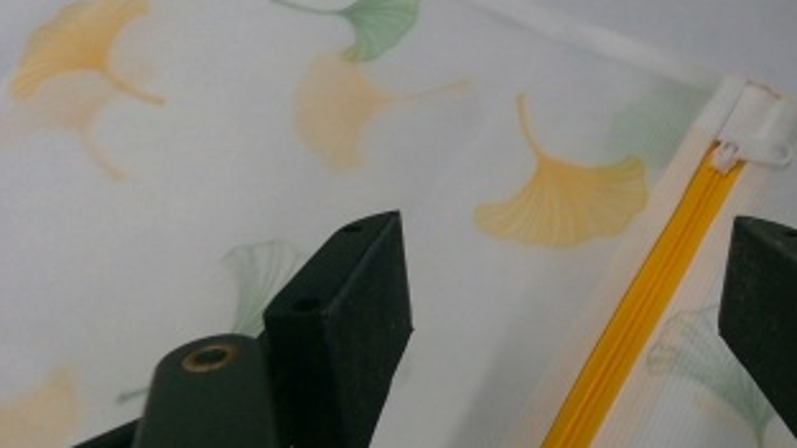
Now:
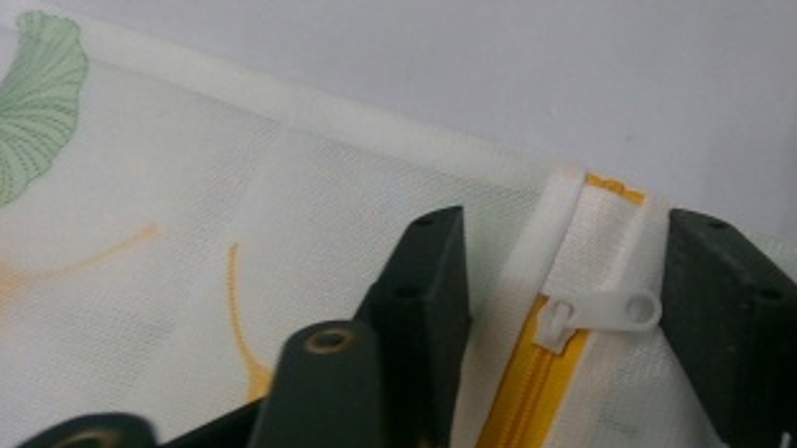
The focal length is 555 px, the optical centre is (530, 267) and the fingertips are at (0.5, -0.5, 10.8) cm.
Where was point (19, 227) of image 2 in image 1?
[381, 72]
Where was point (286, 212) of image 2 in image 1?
[553, 82]
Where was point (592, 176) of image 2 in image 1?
[751, 80]
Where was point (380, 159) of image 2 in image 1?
[612, 63]
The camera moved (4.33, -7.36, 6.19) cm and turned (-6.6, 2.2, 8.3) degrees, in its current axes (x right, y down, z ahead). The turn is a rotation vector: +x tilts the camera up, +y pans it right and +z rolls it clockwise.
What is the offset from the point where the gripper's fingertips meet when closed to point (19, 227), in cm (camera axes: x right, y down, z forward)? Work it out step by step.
Same point in image 1: (381, 72)
Lens distortion: small
Without the rotation = (381, 72) rotated by (6.6, -2.2, -8.3) degrees = (317, 21)
Disparity in x = 317 - 19 = 298 px
Pixels from centre = 317 - 530 = -213 px
Depth = (focal length · move right - pixels from centre · move ahead) / disparity = (555 · 4.33 - (-213) · 6.19) / 298 = (2403.15 - (-1318.47)) / 298 = 3721.62 / 298 = 12.5 cm
Right of the camera = (x - centre x) · depth / focal length = (19 - 530) · 12.5 / 555 = -11.5 cm
Down from the camera = (y - centre y) · depth / focal length = (227 - 267) · 12.5 / 555 = -0.9 cm
Offset = (right, down, depth) - fingertips = (-11.5, -0.9, 12.5) - (0.5, -0.5, 10.8) = (-12.0, -0.4, 1.7) cm
Would closing now pinch that exact spot? no
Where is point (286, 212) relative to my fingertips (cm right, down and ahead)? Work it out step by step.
Same point in image 1: (553, 82)
Lens distortion: small
Without the rotation = (553, 82) rotated by (6.6, -2.2, -8.3) degrees = (499, 8)
Disparity in x = 499 - 286 = 213 px
Pixels from centre = 499 - 530 = -31 px
Depth = (focal length · move right - pixels from centre · move ahead) / disparity = (555 · 4.33 - (-31) · 6.19) / 213 = (2403.15 - (-191.89)) / 213 = 2595.04 / 213 = 12.2 cm
Right of the camera = (x - centre x) · depth / focal length = (286 - 530) · 12.2 / 555 = -5.4 cm
Down from the camera = (y - centre y) · depth / focal length = (212 - 267) · 12.2 / 555 = -1.2 cm
Offset = (right, down, depth) - fingertips = (-5.4, -1.2, 12.2) - (0.5, -0.5, 10.8) = (-5.9, -0.7, 1.4) cm
Would closing now pinch that exact spot? no
